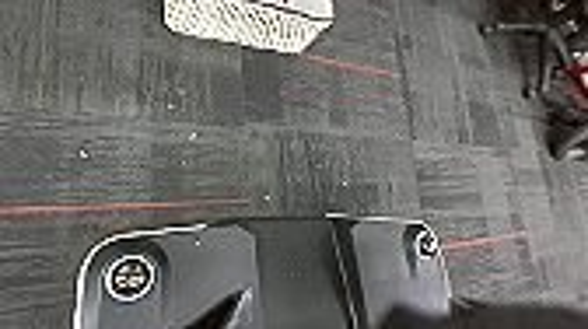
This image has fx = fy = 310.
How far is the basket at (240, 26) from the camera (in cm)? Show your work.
True span ≈ 41.7 cm
Edges: (166, 26), (330, 26)
Span in the image = 330 - 166 = 164 px
Distance from the camera = focal length · true span / span in the image = 310 · 41.7 / 164 = 78.8 cm
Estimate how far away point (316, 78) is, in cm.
98.1
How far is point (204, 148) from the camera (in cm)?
76.8
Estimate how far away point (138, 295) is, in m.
0.396
